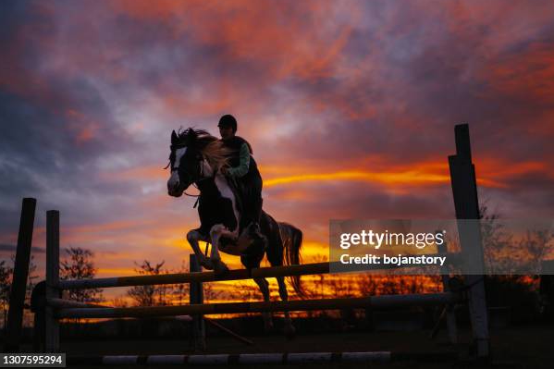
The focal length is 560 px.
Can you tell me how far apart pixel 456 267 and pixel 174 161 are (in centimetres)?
307

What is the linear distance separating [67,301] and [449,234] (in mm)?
9926

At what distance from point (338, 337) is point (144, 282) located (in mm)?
5227

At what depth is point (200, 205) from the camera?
615cm

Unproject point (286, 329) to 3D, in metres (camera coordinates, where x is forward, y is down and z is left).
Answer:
(7.71, 1.99, -0.13)

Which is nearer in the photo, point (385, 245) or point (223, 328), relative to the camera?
point (223, 328)

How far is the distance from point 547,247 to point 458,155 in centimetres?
1411

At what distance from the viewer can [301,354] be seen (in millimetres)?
4934

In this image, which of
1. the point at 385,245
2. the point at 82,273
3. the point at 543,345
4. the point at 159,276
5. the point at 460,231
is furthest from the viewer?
the point at 82,273

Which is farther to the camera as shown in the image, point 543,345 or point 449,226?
point 449,226

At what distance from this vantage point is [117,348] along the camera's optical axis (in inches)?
368

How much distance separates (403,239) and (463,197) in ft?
19.1

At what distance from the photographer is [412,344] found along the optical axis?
7.54 metres

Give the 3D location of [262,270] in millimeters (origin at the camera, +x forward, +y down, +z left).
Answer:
(5384, 824, 142)

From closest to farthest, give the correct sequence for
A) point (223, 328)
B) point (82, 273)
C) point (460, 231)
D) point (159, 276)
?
point (460, 231) < point (159, 276) < point (223, 328) < point (82, 273)

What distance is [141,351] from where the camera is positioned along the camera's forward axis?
7987 millimetres

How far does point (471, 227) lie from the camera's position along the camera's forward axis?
482cm

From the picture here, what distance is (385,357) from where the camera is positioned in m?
4.78

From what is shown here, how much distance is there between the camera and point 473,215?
189 inches

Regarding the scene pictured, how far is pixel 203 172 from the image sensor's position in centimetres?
596

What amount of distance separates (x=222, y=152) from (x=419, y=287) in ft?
35.2

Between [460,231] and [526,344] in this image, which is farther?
[526,344]

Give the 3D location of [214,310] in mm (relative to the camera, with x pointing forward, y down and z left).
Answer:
(5448, 1218, 609)
